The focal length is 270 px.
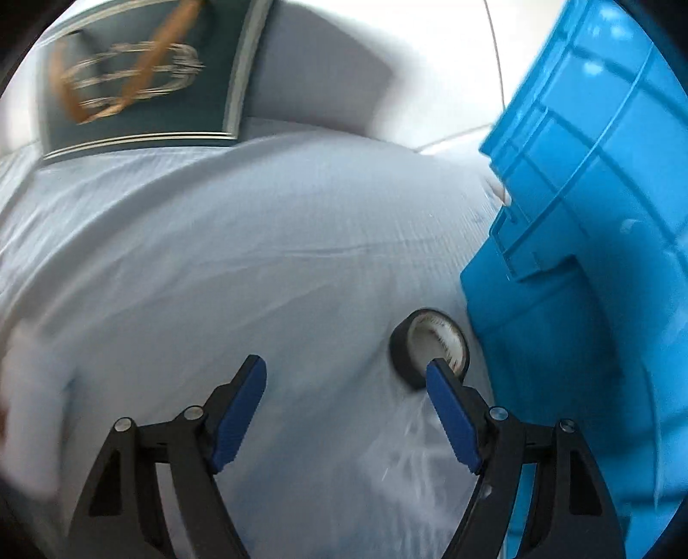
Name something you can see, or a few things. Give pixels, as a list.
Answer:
- black tape roll (430, 344)
- blue bin (602, 257)

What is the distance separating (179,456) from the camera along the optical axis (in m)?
0.047

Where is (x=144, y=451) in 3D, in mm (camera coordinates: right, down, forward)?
(-59, 47, 50)

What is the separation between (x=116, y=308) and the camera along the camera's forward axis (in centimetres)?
10.3

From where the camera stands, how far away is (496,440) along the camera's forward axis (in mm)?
54

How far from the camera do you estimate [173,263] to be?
0.130 metres

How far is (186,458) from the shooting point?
0.048m

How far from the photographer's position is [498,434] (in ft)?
0.183

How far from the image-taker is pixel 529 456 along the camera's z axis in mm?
51

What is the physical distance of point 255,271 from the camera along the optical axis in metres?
0.149
